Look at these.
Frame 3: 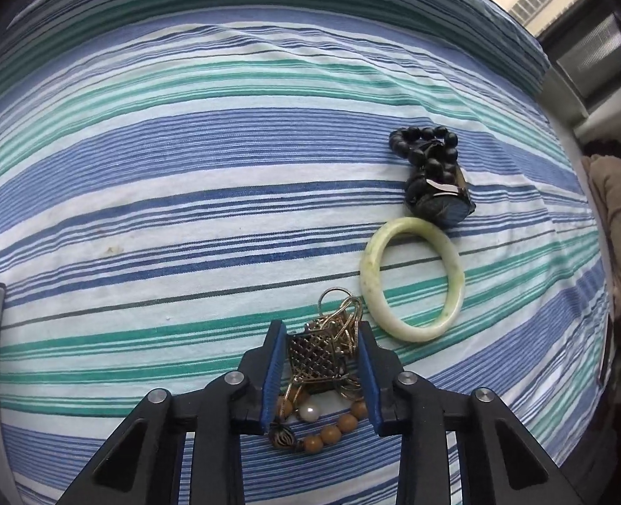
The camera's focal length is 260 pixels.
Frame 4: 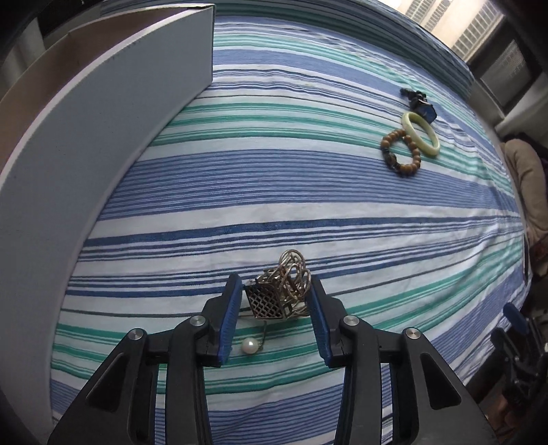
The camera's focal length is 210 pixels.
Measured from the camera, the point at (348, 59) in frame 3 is 8 inches away.
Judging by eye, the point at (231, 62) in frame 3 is 7 inches from the camera.
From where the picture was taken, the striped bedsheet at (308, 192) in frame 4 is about 7 inches away.
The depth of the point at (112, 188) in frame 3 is 5 inches.
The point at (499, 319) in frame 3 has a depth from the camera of 7 inches.
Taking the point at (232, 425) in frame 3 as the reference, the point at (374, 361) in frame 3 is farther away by 1 inch.
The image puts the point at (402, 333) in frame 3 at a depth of 5 inches.
